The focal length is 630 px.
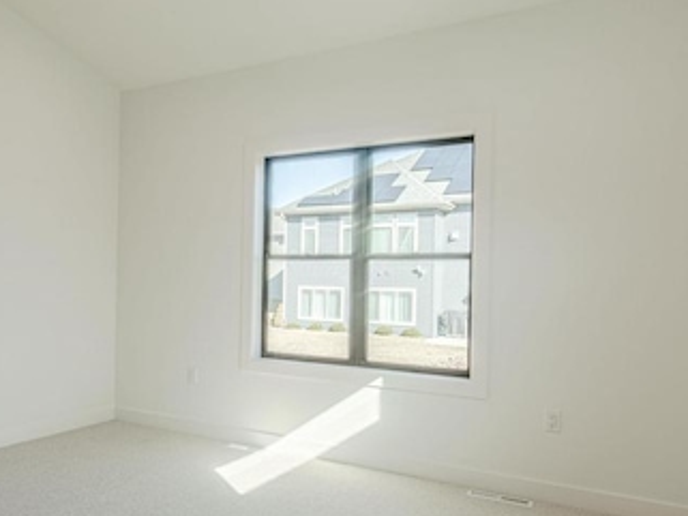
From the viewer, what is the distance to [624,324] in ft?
11.3

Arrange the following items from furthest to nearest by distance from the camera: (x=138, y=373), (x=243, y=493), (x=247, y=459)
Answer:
(x=138, y=373), (x=247, y=459), (x=243, y=493)

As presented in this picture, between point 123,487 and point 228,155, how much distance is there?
2.34m

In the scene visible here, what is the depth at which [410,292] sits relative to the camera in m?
4.06

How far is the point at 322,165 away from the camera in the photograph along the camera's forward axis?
14.2 feet

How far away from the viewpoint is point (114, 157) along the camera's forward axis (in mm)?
4781

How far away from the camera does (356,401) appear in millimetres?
3987

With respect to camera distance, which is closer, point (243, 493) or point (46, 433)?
point (243, 493)

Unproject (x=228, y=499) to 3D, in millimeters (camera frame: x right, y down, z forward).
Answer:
(-598, 1242, 3163)

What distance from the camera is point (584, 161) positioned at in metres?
3.55

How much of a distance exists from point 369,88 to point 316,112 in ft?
1.22

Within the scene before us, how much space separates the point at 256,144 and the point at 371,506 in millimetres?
2420

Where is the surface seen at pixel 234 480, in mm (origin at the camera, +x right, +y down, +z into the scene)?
(-622, 1256, 3485)

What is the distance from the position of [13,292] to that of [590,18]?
3.69m

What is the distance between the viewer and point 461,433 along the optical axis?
3.72m

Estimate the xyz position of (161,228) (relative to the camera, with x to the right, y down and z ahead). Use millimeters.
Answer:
(-1380, -228, 4623)

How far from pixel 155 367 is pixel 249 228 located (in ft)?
4.30

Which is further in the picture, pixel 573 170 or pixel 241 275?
pixel 241 275

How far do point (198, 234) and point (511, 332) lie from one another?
2.17m

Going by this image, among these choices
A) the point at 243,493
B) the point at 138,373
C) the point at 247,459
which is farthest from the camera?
the point at 138,373

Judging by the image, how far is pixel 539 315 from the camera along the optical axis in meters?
3.60

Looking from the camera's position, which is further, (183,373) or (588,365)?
(183,373)

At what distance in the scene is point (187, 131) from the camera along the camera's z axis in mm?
4567
